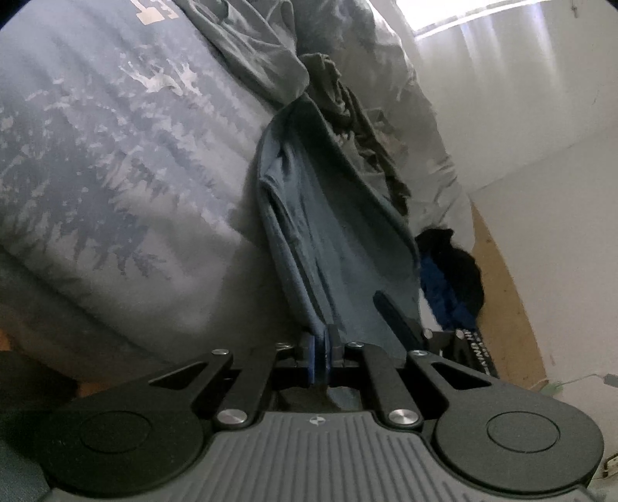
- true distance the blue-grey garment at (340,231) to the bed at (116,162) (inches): 10.5
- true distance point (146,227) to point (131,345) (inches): 2.6
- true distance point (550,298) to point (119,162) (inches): 61.9
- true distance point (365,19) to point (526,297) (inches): 53.4
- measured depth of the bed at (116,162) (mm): 129
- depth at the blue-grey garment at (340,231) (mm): 353
